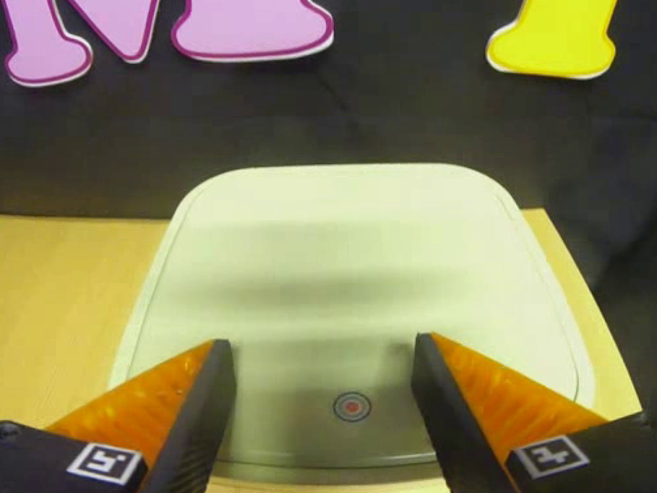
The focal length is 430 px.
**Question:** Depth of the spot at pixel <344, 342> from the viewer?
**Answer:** Roughly 17.1 cm

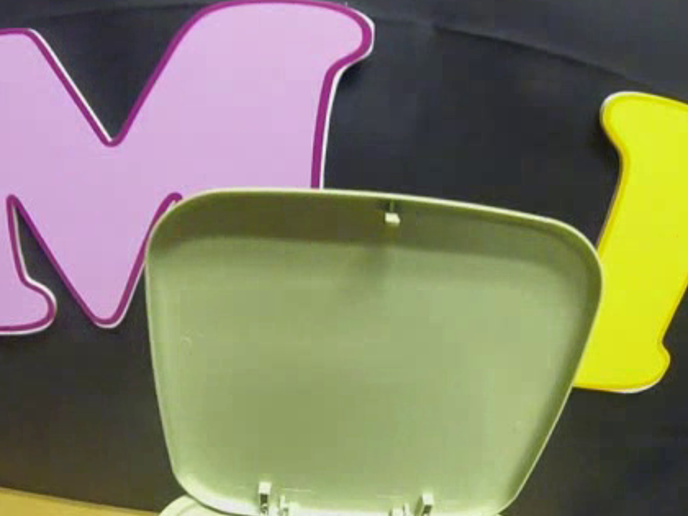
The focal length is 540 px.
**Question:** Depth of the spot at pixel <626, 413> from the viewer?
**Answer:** Roughly 44.7 cm

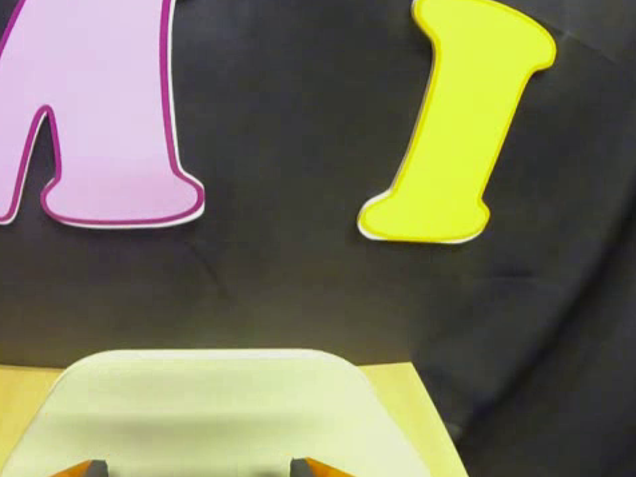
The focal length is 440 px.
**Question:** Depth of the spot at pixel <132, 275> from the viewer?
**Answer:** Roughly 40.1 cm

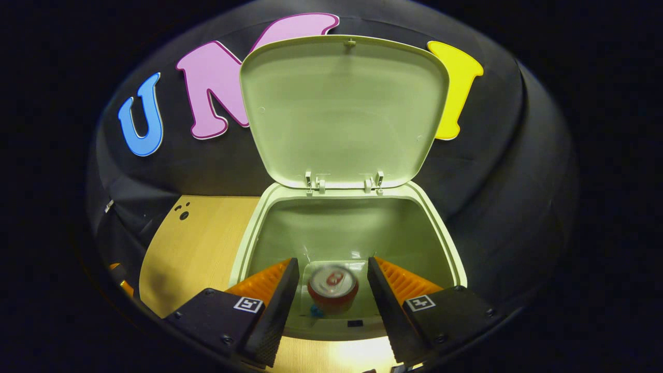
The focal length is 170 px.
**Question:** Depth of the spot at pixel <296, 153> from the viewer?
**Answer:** Roughly 17.3 cm

